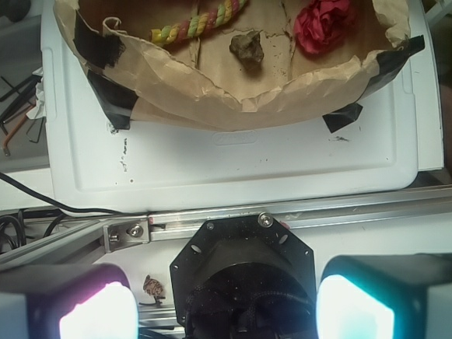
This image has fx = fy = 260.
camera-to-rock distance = 252mm
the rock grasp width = 31mm
